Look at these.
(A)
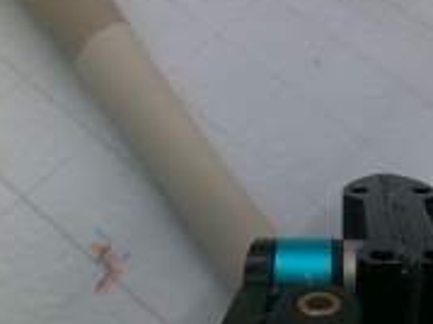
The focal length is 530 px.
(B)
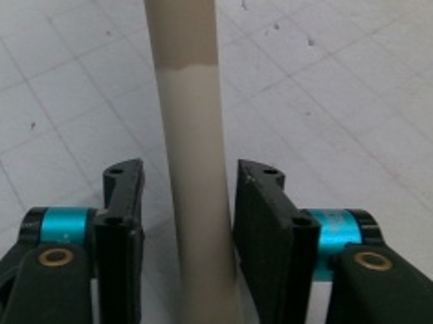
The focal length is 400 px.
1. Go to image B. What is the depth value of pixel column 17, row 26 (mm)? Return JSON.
{"answer_mm": 142}
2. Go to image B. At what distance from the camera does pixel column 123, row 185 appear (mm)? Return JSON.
{"answer_mm": 78}
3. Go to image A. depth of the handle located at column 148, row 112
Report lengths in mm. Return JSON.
{"answer_mm": 123}
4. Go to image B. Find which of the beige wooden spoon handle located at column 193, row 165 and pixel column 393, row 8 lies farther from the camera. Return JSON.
{"answer": "pixel column 393, row 8"}
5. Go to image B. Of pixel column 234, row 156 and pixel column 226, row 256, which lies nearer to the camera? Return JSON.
{"answer": "pixel column 226, row 256"}
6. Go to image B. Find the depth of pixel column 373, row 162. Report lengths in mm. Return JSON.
{"answer_mm": 132}
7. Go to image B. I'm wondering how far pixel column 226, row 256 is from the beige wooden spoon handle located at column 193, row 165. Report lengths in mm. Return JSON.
{"answer_mm": 22}
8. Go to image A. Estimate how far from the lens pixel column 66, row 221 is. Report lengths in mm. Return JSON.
{"answer_mm": 119}
